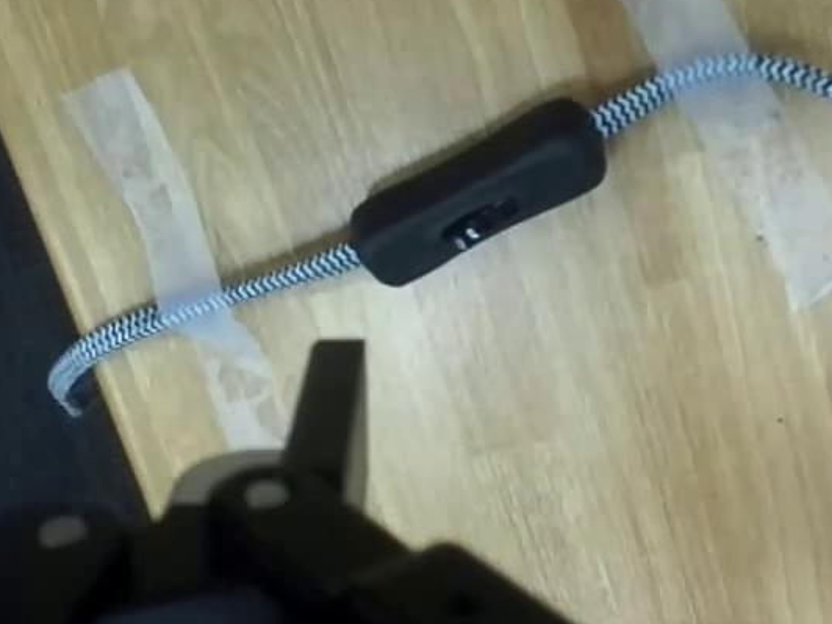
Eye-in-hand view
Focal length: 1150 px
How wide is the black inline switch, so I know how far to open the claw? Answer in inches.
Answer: 0.8 inches
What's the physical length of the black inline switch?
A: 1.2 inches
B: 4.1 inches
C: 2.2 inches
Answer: C: 2.2 inches
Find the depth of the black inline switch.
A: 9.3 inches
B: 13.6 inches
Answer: A: 9.3 inches
